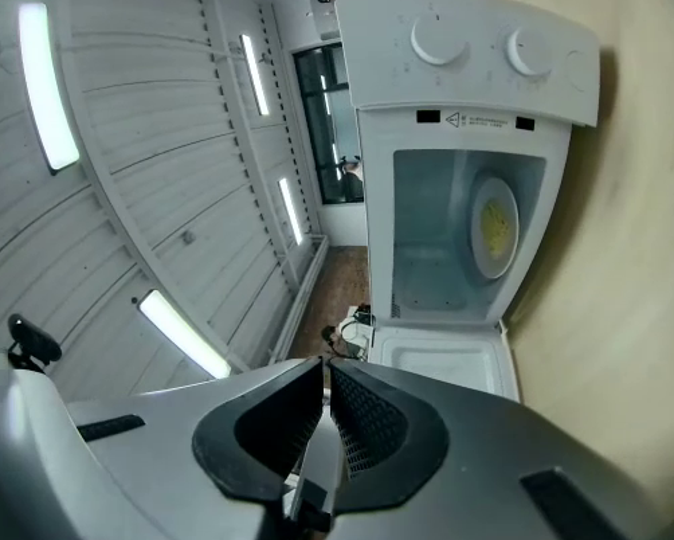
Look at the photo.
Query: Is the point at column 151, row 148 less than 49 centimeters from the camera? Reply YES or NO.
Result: NO
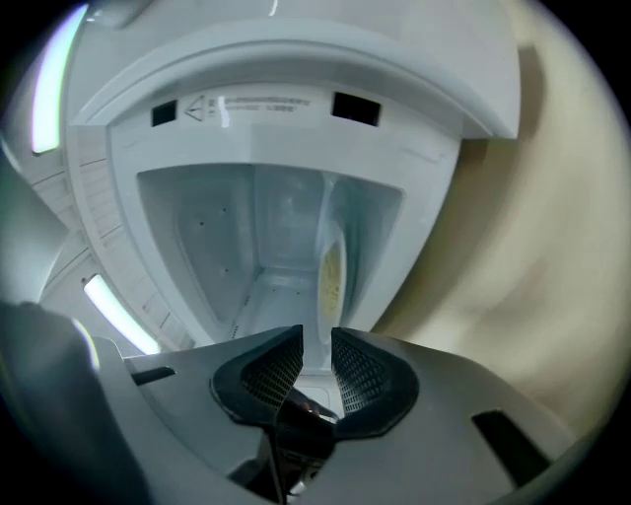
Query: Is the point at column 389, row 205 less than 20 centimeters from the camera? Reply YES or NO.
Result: YES
